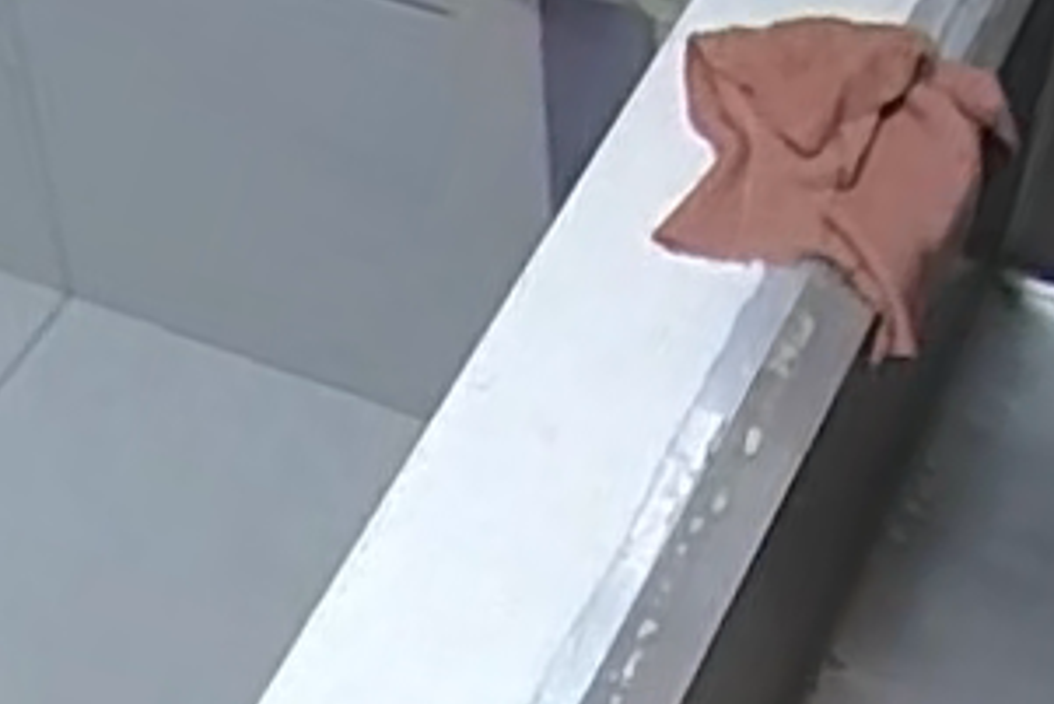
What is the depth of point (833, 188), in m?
0.64
